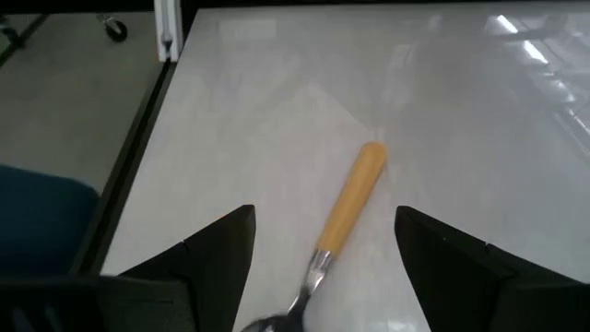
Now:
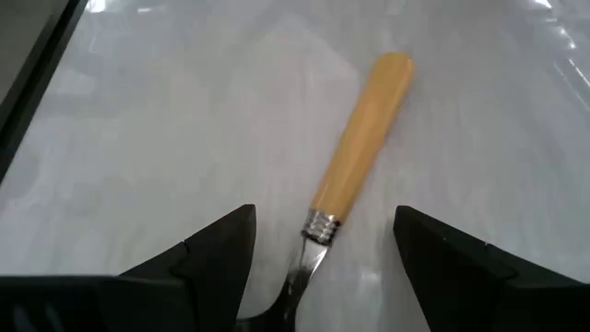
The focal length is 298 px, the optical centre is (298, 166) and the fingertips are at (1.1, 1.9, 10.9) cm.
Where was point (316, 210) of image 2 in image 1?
[318, 249]
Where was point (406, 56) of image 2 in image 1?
[383, 145]
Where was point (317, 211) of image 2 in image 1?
[319, 250]
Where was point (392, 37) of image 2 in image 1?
[382, 128]
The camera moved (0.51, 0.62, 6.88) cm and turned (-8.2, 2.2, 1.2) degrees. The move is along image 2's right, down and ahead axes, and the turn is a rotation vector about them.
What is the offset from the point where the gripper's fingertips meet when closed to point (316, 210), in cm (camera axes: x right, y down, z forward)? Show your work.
Same point in image 1: (318, 249)
Lens distortion: small
With the camera's turn undone = (318, 249) rotated by (8.2, -2.2, -1.2) degrees = (307, 204)
Shift in x = 307 - 316 = -9 px, too small to triangulate
Depth ≈ 10.8 cm
Right of the camera = (x - centre x) · depth / focal length = (316 - 298) · 10.8 / 298 = 0.7 cm
Down from the camera = (y - centre y) · depth / focal length = (210 - 166) · 10.8 / 298 = 1.6 cm
Offset = (right, down, depth) - fingertips = (0.7, 1.6, 10.8) - (1.1, 1.9, 10.9) = (-0.4, -0.3, -0.1) cm
Would closing now pinch that exact spot? yes
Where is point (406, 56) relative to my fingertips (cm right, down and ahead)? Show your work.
Same point in image 1: (383, 145)
Lens distortion: small
With the camera's turn undone = (383, 145) rotated by (8.2, -2.2, -1.2) degrees = (371, 100)
Shift in y = 100 - 56 = 44 px
Pixels from centre = 100 - 166 = -66 px
Depth = (focal length · move down - pixels from centre · move ahead) / shift = (298 · 0.62 - (-66) · 6.88) / 44 = (184.76 - (-454.08)) / 44 = 638.84 / 44 = 14.5 cm
Right of the camera = (x - centre x) · depth / focal length = (406 - 298) · 14.5 / 298 = 5.3 cm
Down from the camera = (y - centre y) · depth / focal length = (56 - 166) · 14.5 / 298 = -5.4 cm
Offset = (right, down, depth) - fingertips = (5.3, -5.4, 14.5) - (1.1, 1.9, 10.9) = (4.2, -7.3, 3.6) cm
Would closing now pinch that exact spot? no
